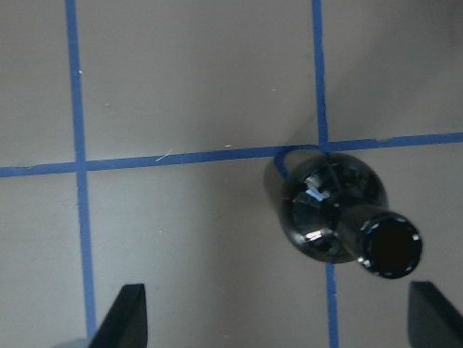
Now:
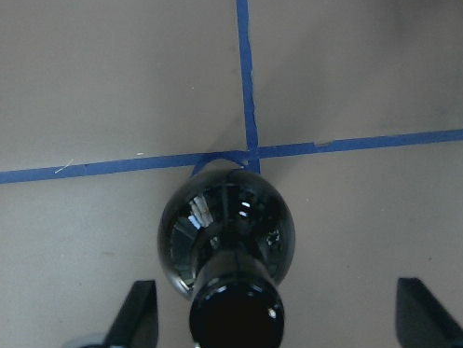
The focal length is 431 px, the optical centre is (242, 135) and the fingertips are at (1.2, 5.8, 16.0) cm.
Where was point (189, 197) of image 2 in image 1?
[303, 177]
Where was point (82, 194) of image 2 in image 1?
[179, 179]
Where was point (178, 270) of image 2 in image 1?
[301, 228]
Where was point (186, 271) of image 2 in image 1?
[315, 227]
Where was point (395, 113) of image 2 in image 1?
[447, 114]
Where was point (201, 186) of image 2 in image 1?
[312, 167]
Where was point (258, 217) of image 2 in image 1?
[362, 187]
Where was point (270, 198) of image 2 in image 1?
[369, 173]
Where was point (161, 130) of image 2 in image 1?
[246, 126]
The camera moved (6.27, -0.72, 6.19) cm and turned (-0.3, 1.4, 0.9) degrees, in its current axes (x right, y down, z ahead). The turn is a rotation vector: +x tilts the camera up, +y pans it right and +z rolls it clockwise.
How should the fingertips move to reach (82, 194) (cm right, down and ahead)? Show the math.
In image 1: (179, 179)
Lens distortion: small
Corrected for the turn = (179, 179) rotated by (0.3, -1.4, -0.9) degrees = (169, 178)
Disparity in x = 169 - 82 = 87 px
Pixels from centre = 169 - 242 = -73 px
Depth = (focal length · move right - pixels from centre · move ahead) / disparity = (431 · 6.27 - (-73) · 6.19) / 87 = (2702.37 - (-451.87)) / 87 = 3154.24 / 87 = 36.3 cm
Right of the camera = (x - centre x) · depth / focal length = (82 - 242) · 36.3 / 431 = -13.5 cm
Down from the camera = (y - centre y) · depth / focal length = (194 - 135) · 36.3 / 431 = 5.0 cm
Offset = (right, down, depth) - fingertips = (-13.5, 5.0, 36.3) - (1.2, 5.8, 16.0) = (-14.7, -0.8, 20.3) cm
Between the fingers? no
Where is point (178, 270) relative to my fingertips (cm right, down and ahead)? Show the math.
In image 1: (301, 228)
Lens distortion: small
Corrected for the turn = (301, 228) rotated by (0.3, -1.4, -0.9) degrees = (292, 225)
Disparity in x = 292 - 178 = 114 px
Pixels from centre = 292 - 242 = 50 px
Depth = (focal length · move right - pixels from centre · move ahead) / disparity = (431 · 6.27 - 50 · 6.19) / 114 = (2702.37 - 309.5) / 114 = 2392.87 / 114 = 21.0 cm
Right of the camera = (x - centre x) · depth / focal length = (178 - 242) · 21.0 / 431 = -3.1 cm
Down from the camera = (y - centre y) · depth / focal length = (270 - 135) · 21.0 / 431 = 6.6 cm
Offset = (right, down, depth) - fingertips = (-3.1, 6.6, 21.0) - (1.2, 5.8, 16.0) = (-4.3, 0.8, 5.0) cm
Between the fingers? no
